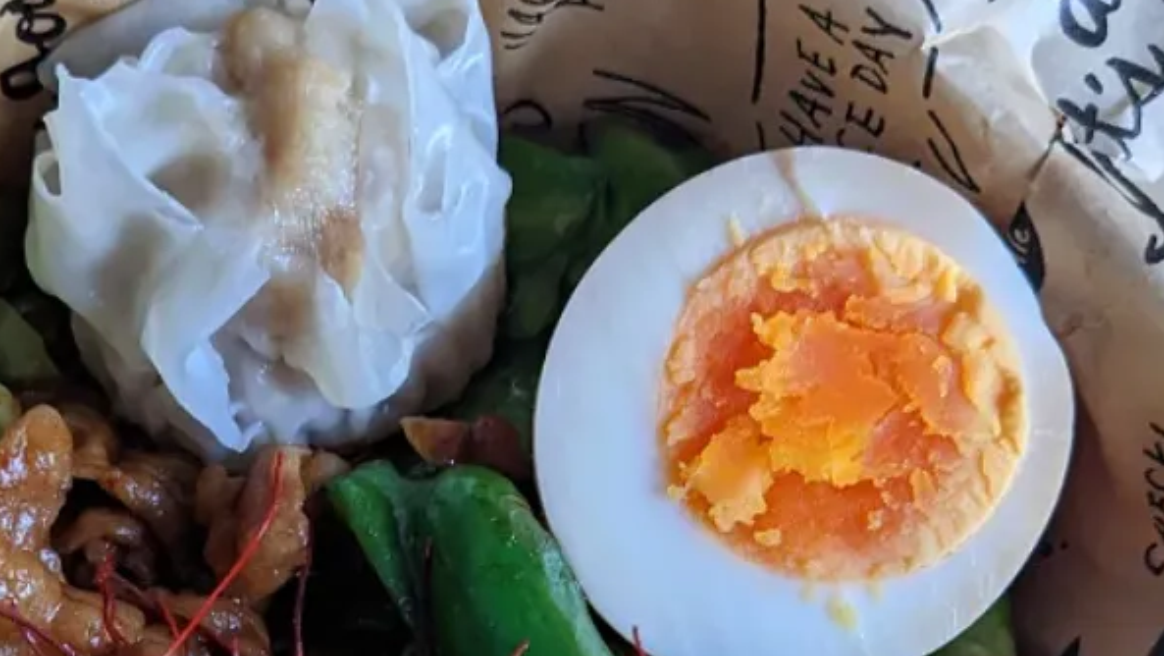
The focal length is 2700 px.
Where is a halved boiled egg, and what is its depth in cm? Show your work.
Location: (801, 423)
Opposite edges: (644, 647), (962, 199)
Apparent size = √((962 - 644)² + (647 - 199)²) = 549 px
True size ≈ 4.6 cm
Depth = focal length × true size / apparent size = 2700 × 4.6 / 549 = 22.6 cm
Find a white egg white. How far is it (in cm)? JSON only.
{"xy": [684, 548], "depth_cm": 22.6}
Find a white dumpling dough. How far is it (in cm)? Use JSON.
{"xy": [275, 203], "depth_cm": 22.9}
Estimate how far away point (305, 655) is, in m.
0.24
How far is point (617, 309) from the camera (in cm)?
22.7
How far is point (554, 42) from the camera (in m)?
0.24
